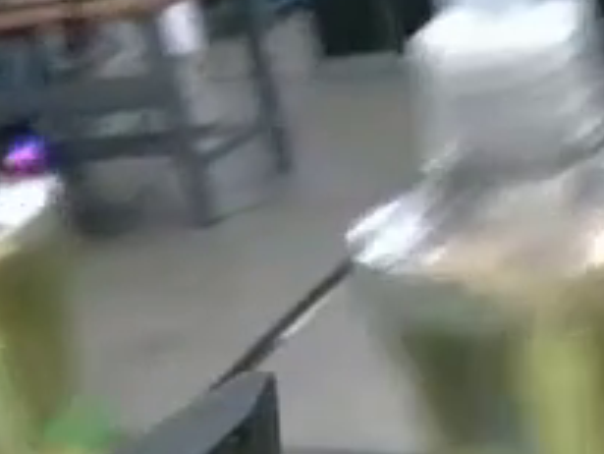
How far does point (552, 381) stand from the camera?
0.148 m

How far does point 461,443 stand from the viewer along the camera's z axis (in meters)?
0.164

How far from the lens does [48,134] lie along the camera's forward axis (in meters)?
3.779

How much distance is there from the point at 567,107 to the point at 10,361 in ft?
0.490

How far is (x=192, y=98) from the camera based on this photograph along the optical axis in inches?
137.29

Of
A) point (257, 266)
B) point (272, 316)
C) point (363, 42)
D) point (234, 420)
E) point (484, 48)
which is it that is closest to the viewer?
point (234, 420)

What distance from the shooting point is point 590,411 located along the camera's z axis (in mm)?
150

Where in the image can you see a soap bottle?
(552, 372)

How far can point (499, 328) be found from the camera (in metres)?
0.146

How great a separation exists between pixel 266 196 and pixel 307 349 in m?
1.343

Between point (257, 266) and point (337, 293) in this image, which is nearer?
point (337, 293)

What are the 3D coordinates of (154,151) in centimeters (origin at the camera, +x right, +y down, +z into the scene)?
(-52.7, -28.0, 377.8)

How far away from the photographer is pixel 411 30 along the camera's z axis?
4782mm

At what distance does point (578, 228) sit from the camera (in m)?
0.143

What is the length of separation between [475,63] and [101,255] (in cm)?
346.9

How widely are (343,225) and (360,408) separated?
1160 millimetres

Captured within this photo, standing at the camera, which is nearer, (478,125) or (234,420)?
(234,420)

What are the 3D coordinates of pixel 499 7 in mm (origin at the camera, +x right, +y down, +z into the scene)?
(31, -34, 148)
